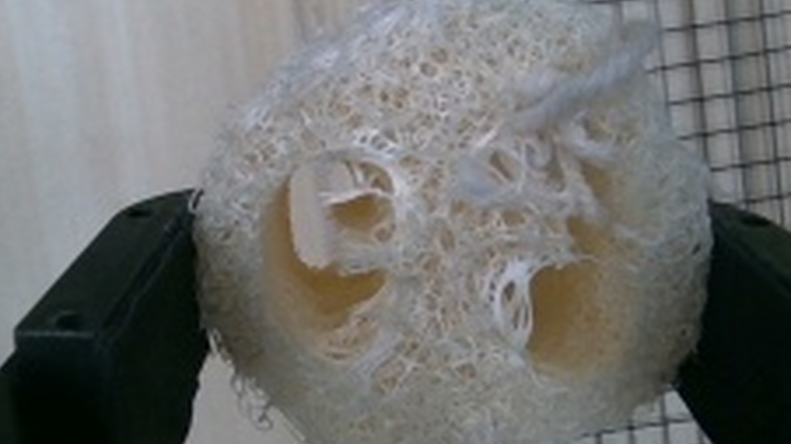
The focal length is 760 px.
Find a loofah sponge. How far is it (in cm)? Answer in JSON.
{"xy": [456, 225], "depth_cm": 7.3}
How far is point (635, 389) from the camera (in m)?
0.08
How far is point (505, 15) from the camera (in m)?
0.07
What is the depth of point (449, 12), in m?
0.07
